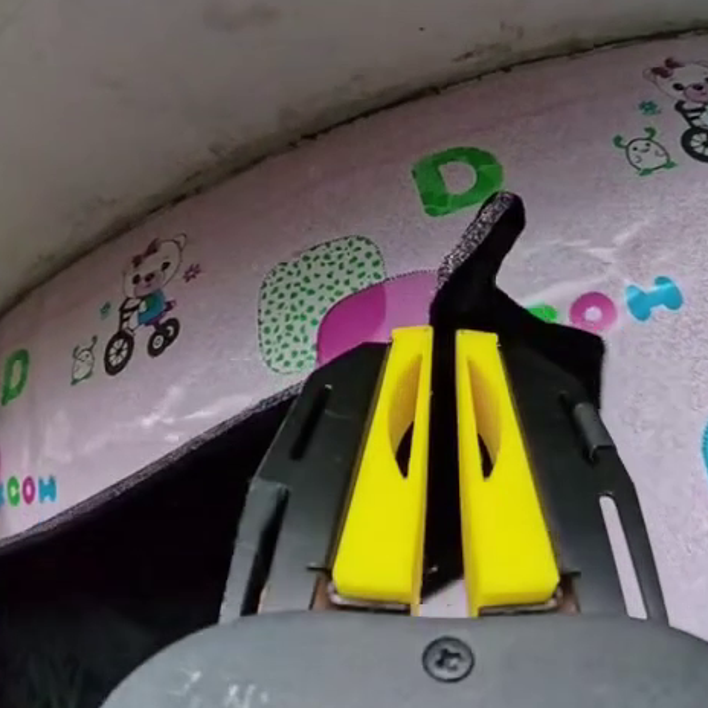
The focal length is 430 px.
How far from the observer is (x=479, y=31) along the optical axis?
443 mm

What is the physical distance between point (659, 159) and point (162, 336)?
2.111 feet

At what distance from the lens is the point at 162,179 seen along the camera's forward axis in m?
0.599

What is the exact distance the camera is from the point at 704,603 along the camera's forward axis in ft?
0.760

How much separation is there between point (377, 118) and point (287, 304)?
28.7 cm

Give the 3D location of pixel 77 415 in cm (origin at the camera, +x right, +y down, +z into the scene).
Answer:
(-40.2, 9.1, 56.6)

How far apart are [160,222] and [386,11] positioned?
443 mm

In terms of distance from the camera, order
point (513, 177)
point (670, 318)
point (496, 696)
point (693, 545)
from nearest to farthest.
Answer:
point (496, 696)
point (693, 545)
point (670, 318)
point (513, 177)

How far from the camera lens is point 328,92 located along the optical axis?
514 millimetres

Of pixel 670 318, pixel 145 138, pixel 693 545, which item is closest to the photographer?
pixel 693 545

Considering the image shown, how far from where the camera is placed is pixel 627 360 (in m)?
0.322

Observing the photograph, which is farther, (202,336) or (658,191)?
(202,336)

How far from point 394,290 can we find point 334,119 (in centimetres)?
29.7

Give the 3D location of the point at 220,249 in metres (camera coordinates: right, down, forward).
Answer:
(-0.180, -0.133, 0.554)

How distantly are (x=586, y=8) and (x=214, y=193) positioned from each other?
59.0cm

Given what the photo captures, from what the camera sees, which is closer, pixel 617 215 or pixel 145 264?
pixel 617 215

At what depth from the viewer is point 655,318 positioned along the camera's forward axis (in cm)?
32.4

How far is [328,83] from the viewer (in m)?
0.503

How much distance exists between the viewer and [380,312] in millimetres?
432

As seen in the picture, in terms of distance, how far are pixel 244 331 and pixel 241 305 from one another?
1.40 inches

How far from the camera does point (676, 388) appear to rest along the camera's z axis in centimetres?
29.8

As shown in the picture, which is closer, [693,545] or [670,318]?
[693,545]

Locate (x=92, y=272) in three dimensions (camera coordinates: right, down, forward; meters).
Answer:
(-0.446, -0.126, 0.665)
